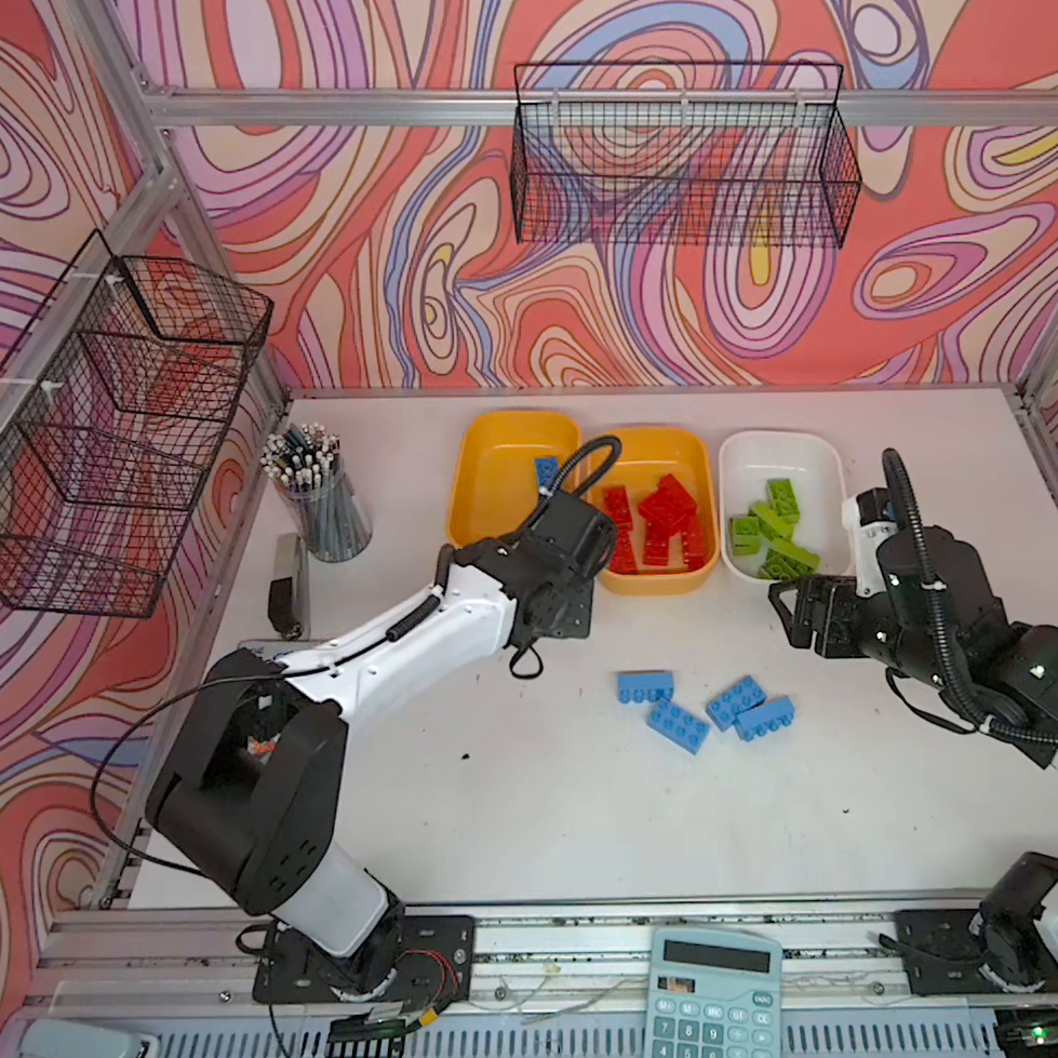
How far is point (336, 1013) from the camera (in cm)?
71.3
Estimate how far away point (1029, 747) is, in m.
0.535
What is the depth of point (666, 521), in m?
1.027
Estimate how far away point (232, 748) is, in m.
0.485
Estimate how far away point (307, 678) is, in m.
0.474
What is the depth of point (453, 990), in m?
0.722
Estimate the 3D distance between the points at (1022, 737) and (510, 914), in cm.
52.1
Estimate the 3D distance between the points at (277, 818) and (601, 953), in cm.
46.0
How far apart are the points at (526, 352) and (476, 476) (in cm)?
22.2
